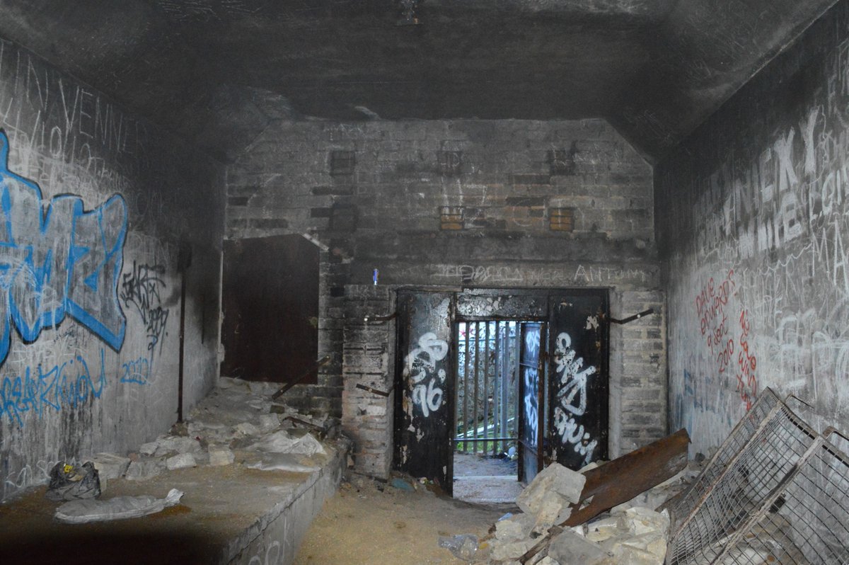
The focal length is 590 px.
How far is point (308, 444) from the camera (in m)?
5.391
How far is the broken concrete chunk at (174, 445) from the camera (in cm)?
495.3
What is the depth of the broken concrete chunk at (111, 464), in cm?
418.0
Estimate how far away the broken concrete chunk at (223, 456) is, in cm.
476.6
